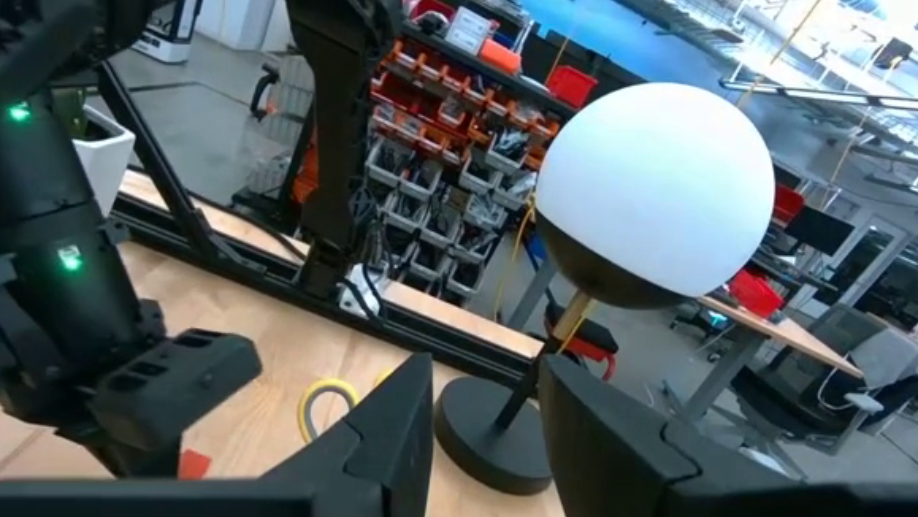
Along the gripper's pointing direction, would the white lamp globe at pixel 655,181 lie beyond a 26 inches advance? Return a boolean.
false

Side of the white lamp globe at pixel 655,181 with respect to the end effector: left or right? Answer in a sentence.
For alignment with the white lamp globe at pixel 655,181, the direction of travel is right.

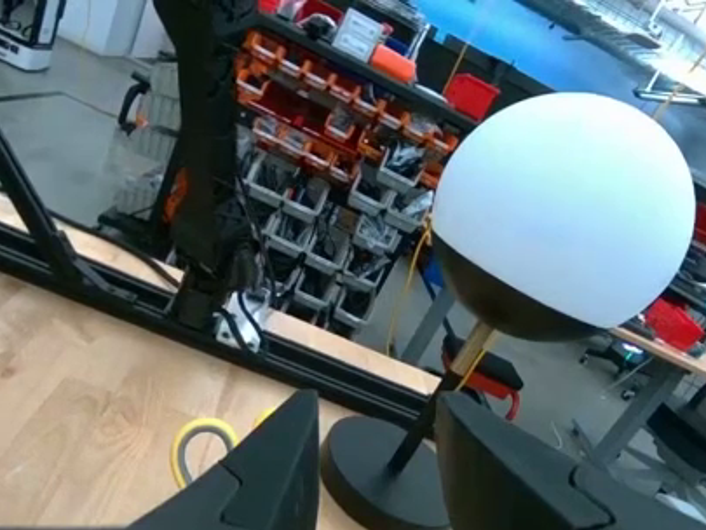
Along the gripper's pointing direction, would the white lamp globe at pixel 563,203 lie beyond a 9 inches advance? Return a boolean.
true

Side of the white lamp globe at pixel 563,203 with respect to the end effector: left or right? Answer in a sentence.
For alignment with the white lamp globe at pixel 563,203, the direction of travel is right.

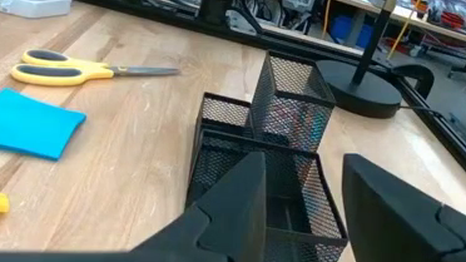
Along the gripper's pointing direction, would the organizer at pixel 292,102 lie beyond a 20 inches advance? Return a boolean.
false

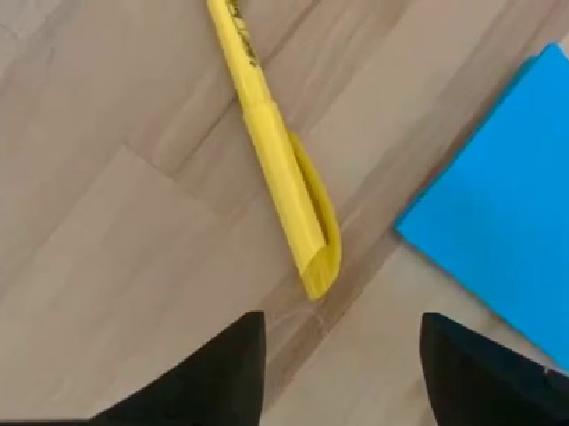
Along the gripper's pointing direction, would the yellow highlighter at pixel 302,202 lie beyond a 0.8 inches advance? Return a boolean.
true

